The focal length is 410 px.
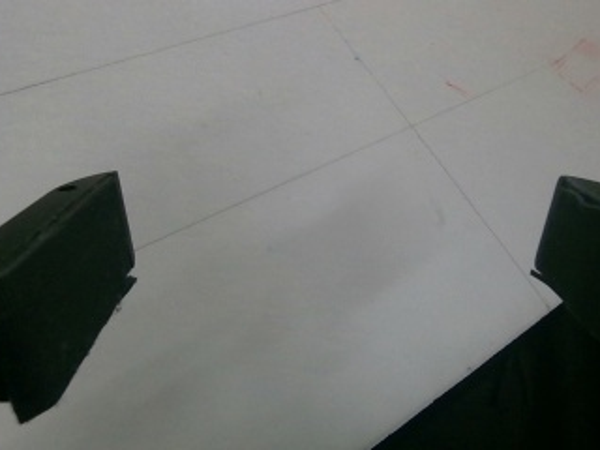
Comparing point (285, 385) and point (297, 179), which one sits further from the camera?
point (297, 179)

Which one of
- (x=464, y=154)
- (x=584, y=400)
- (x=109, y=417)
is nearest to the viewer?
(x=109, y=417)

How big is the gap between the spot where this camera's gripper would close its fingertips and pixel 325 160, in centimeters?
8.7

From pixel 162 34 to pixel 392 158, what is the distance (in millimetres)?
132

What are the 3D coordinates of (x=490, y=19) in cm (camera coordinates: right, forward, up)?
(12.0, 25.1, 12.9)

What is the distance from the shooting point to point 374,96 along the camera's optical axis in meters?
0.212

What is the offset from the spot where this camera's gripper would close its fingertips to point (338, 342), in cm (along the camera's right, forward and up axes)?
(0.8, 5.0, -5.0)

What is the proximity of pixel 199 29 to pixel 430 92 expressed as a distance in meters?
0.127

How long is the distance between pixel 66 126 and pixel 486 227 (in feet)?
0.639

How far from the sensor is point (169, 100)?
0.191m

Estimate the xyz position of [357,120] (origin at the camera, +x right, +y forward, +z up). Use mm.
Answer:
(29, 203, 52)

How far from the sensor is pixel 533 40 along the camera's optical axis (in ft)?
0.819

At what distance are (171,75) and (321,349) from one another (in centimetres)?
14.5

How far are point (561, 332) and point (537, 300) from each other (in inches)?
0.63

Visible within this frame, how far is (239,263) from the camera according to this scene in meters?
0.164

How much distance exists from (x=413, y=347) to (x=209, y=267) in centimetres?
8.8

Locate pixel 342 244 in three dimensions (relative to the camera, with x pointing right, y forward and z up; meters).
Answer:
(0.018, 0.175, -0.008)

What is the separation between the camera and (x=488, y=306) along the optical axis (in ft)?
0.570

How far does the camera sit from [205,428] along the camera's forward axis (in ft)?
0.456

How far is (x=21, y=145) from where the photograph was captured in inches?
6.74

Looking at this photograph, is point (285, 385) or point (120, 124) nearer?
point (285, 385)

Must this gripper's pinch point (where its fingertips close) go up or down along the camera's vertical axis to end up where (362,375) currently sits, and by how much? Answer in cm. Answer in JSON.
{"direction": "down", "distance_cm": 6.2}

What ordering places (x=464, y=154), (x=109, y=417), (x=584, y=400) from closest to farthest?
(x=109, y=417), (x=584, y=400), (x=464, y=154)

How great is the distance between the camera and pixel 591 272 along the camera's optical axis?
2.76 inches

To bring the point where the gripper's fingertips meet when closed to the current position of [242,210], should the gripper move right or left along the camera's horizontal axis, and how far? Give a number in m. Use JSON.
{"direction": "left", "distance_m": 0.031}

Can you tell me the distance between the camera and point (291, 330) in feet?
0.515

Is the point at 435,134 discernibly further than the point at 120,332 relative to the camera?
Yes
